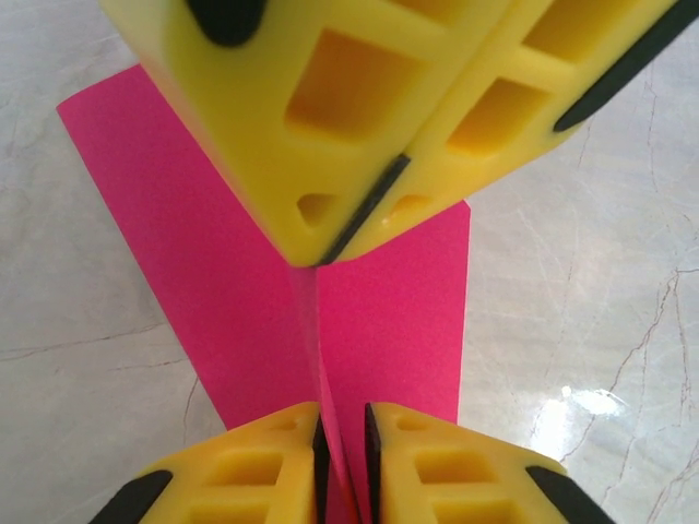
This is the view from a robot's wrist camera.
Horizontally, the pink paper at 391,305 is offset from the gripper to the right.
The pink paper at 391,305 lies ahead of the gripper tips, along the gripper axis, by 34 millimeters.
